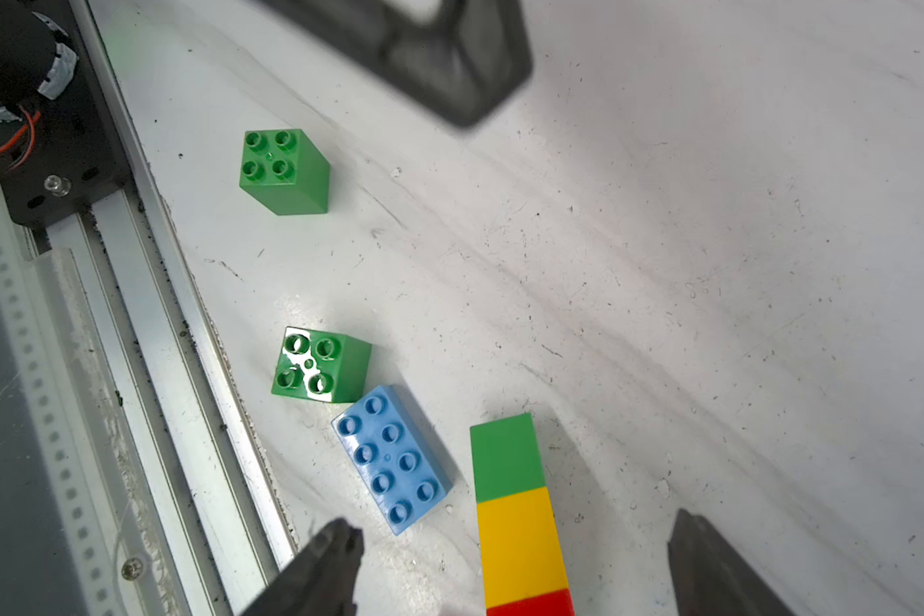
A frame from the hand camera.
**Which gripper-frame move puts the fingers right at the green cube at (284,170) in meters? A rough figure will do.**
Left: 0.12 m; up: 0.04 m; forward: 0.17 m

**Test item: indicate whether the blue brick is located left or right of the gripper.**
Left

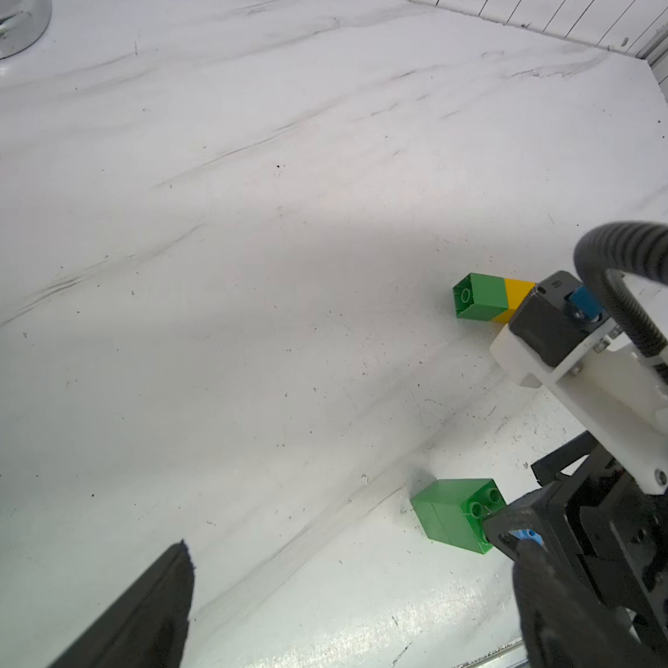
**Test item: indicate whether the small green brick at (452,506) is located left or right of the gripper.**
Right

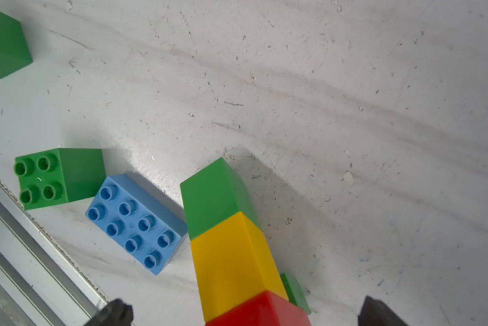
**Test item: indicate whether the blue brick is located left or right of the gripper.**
Left

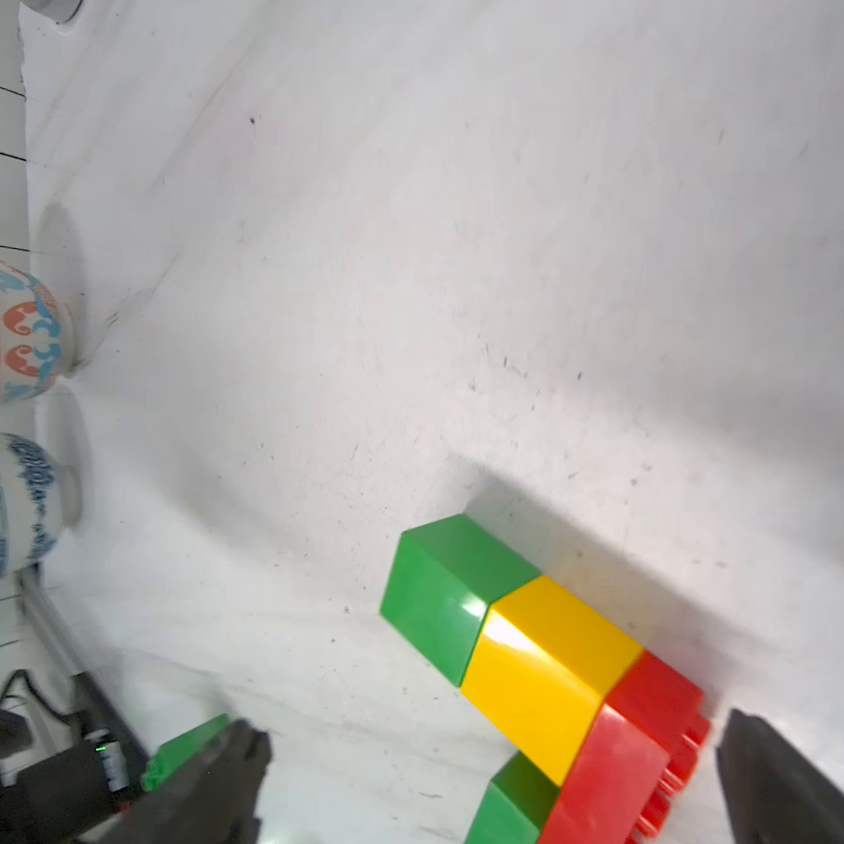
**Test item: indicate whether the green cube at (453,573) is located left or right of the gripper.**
Left

